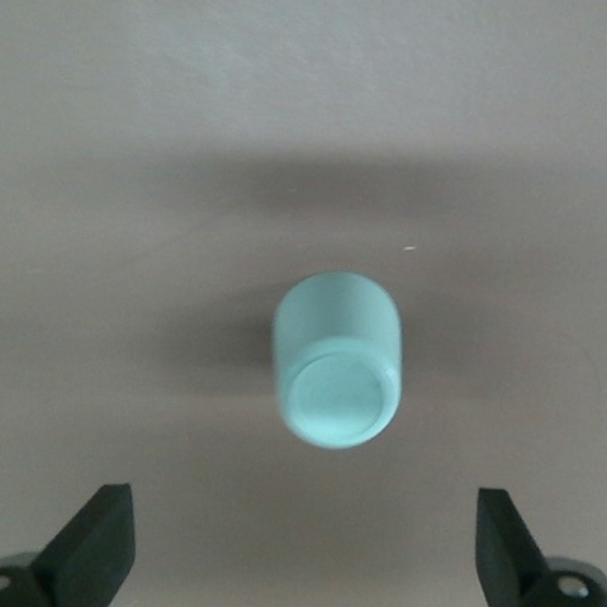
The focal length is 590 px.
Query: Gripper-to-light blue cup seen at [338, 321] alignment offset, please.
a. right by 6 mm / up by 30 mm
b. right by 6 mm / down by 30 mm
Result: a
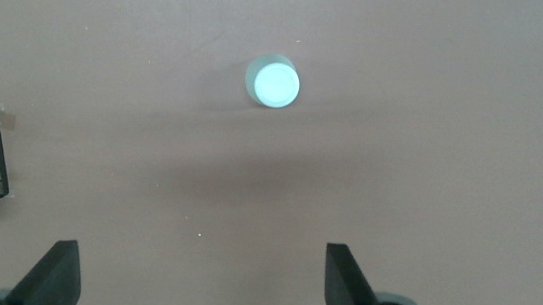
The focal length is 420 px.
Query: Gripper-to-light blue cup seen at [271, 73] alignment offset, please.
a. right by 59 mm / down by 53 mm
b. left by 59 mm / up by 53 mm
c. left by 59 mm / down by 53 mm
d. right by 59 mm / up by 53 mm
Result: d
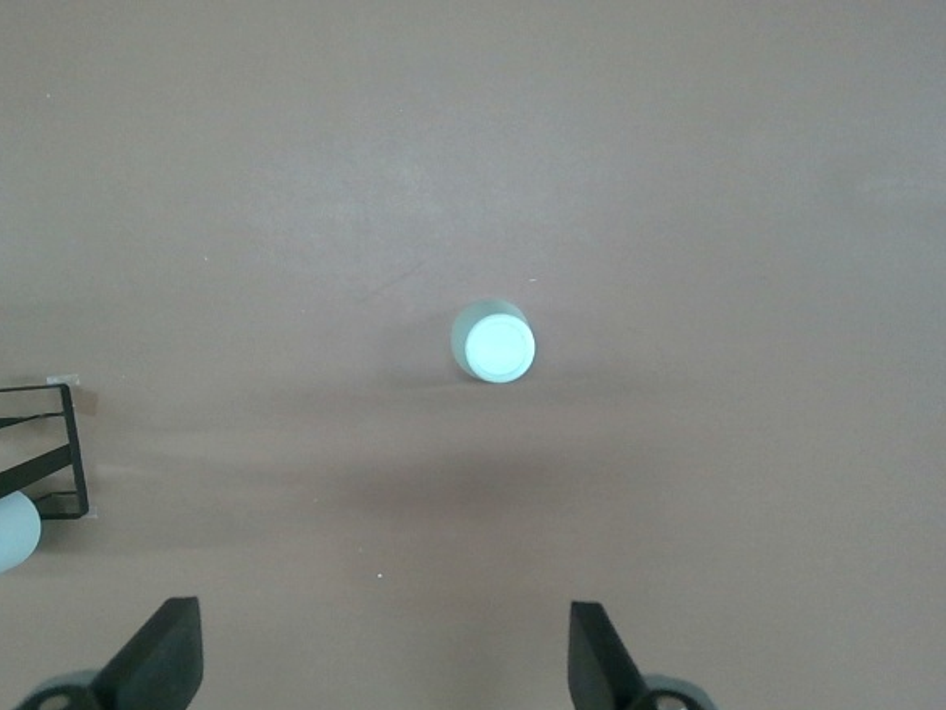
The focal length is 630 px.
Query: Gripper-to-light blue cup seen at [491, 338] alignment offset, please.
a. right by 60 mm / up by 62 mm
b. left by 60 mm / up by 62 mm
c. left by 60 mm / down by 62 mm
d. right by 60 mm / down by 62 mm
Result: a
